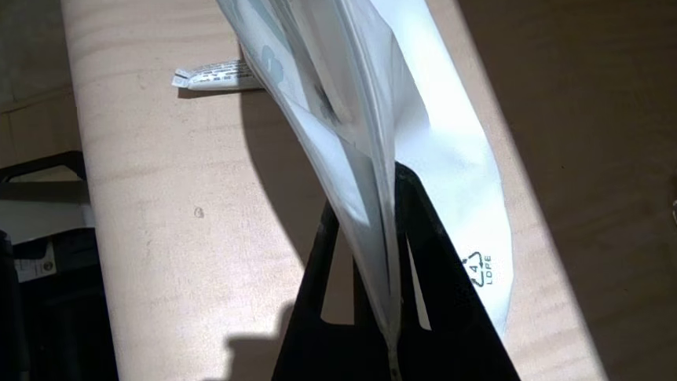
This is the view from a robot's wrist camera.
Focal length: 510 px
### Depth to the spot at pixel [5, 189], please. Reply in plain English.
The camera sees the spot at pixel [5, 189] at a depth of 75.7 cm.

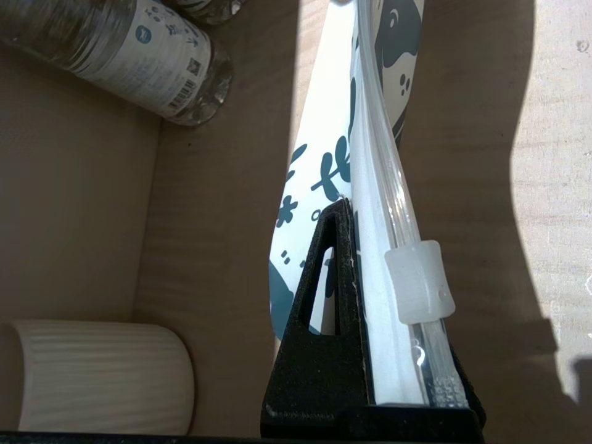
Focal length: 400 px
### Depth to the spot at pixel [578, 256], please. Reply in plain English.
The camera sees the spot at pixel [578, 256] at a depth of 14.1 cm.

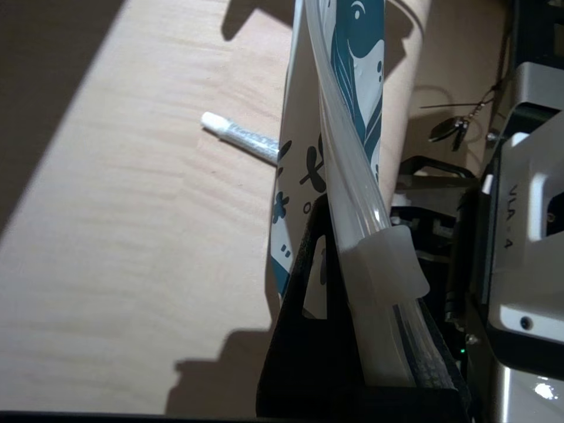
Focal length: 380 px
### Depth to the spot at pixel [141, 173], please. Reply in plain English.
The camera sees the spot at pixel [141, 173] at a depth of 22.6 cm.

